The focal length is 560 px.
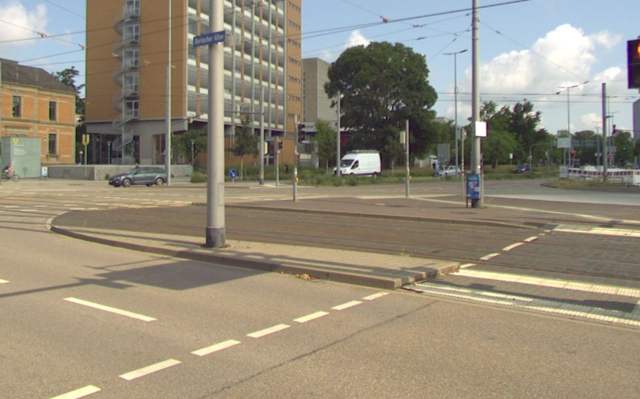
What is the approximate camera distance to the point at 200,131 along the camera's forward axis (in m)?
73.2

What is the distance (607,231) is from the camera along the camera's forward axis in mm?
14642

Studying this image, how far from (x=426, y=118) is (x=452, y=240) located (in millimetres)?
69714

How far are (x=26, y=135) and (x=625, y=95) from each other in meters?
51.2

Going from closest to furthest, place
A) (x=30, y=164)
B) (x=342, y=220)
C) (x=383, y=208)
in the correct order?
(x=342, y=220) → (x=383, y=208) → (x=30, y=164)

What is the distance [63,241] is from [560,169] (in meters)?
70.5

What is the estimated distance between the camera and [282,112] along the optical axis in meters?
9.19

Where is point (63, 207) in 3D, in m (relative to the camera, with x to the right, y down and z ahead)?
(-9.43, 0.33, 19.89)

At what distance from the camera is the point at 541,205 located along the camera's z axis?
22420mm

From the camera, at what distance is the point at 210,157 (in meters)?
77.6

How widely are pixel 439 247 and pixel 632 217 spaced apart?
26.7ft

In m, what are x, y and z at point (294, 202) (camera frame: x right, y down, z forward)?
(-1.04, 0.11, 22.72)

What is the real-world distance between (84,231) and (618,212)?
15.8 m

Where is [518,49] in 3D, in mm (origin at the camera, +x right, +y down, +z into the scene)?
(6912, -5148, 20281)

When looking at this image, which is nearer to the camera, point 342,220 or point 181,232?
point 181,232

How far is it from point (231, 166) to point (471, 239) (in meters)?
58.8

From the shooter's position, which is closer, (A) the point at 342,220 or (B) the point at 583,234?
(B) the point at 583,234

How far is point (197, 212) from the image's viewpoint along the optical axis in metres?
18.7

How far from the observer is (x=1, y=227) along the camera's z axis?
13447mm

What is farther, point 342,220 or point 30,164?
point 30,164

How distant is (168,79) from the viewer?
74.7 m

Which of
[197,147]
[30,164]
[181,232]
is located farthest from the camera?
[197,147]

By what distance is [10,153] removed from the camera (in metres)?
52.0
